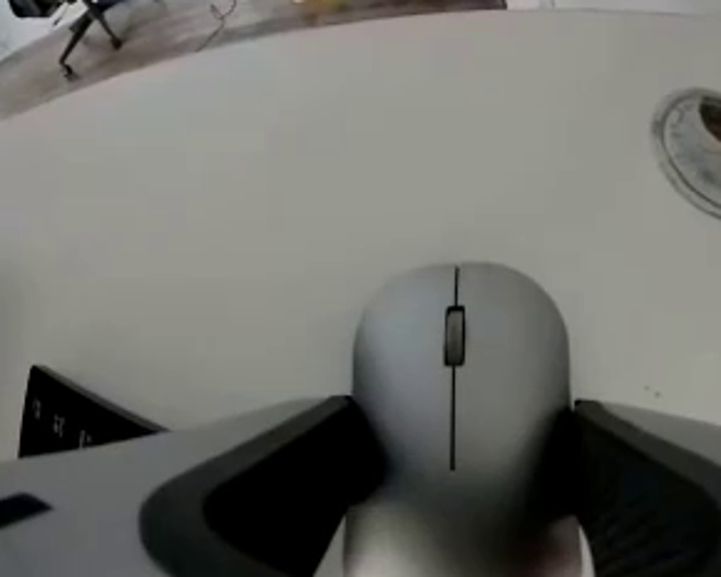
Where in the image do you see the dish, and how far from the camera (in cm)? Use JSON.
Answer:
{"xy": [719, 147], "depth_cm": 9.6}

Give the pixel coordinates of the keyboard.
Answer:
(68,411)

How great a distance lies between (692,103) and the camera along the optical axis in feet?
0.337

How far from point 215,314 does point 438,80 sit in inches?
5.02

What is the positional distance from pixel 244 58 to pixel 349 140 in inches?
3.47

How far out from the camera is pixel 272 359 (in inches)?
5.17

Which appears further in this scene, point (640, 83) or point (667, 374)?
point (640, 83)

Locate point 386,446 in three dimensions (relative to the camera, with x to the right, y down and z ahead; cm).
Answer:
(0.5, 4.0, 9.6)

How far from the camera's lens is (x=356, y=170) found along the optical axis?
0.457ft

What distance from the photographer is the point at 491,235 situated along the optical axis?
0.119m

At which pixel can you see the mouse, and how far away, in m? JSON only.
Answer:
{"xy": [456, 341], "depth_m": 0.093}

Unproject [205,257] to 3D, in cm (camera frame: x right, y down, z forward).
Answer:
(-6.1, -1.1, 15.0)

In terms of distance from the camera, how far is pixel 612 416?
0.233 ft

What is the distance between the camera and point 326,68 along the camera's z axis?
0.158 metres

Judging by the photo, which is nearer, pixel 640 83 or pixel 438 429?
pixel 438 429

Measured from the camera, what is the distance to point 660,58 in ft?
0.365

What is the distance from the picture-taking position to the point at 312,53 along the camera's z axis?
6.42 inches

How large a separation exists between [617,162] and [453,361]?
0.315ft

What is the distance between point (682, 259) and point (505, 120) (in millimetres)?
84

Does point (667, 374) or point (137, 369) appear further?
point (137, 369)
